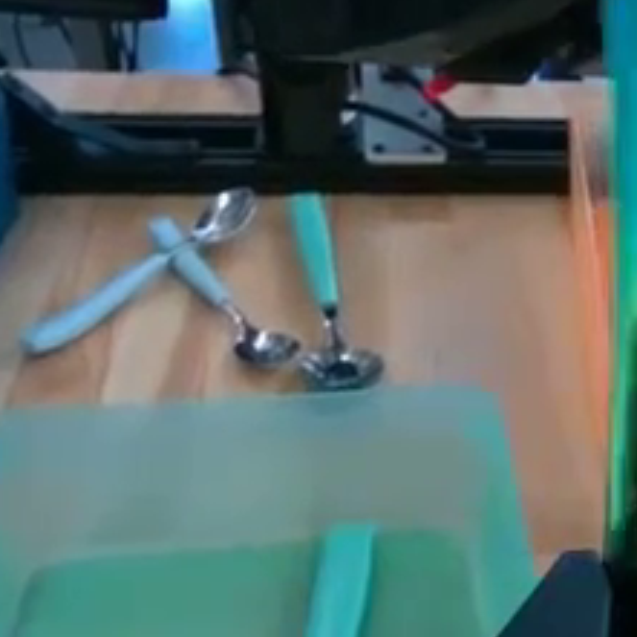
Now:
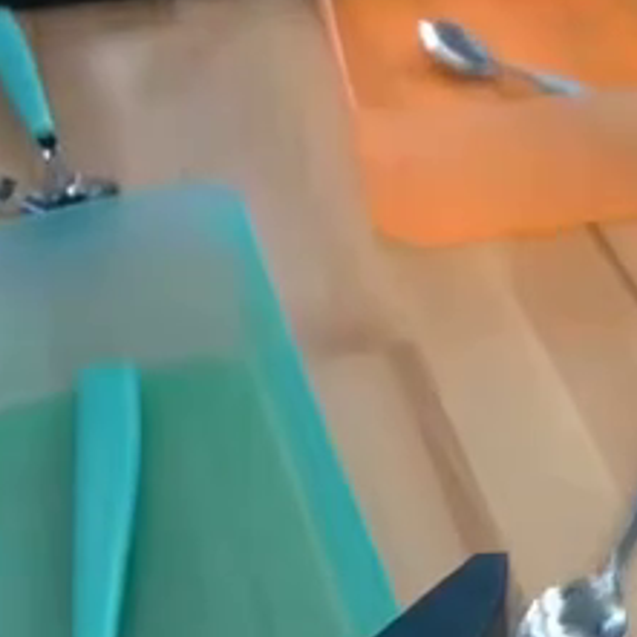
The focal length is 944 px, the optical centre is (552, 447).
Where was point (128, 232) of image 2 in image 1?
[392, 413]
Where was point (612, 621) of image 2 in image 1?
out of view
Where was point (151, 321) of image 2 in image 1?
[395, 490]
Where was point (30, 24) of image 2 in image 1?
[333, 209]
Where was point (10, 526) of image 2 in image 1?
out of view
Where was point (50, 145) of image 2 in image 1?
[331, 315]
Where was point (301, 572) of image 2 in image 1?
out of view
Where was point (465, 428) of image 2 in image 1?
out of view
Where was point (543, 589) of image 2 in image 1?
out of view
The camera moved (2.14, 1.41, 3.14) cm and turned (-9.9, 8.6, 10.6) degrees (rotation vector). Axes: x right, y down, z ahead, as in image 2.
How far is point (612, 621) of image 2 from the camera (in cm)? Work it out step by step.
Match in image 1: out of view, so can't triangulate
Depth by eye ≈ 27.7 cm
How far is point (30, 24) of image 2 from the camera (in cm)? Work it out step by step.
Match in image 1: (333, 209)
Lens distortion: too large to triangulate
Depth by eye ≈ 47.9 cm
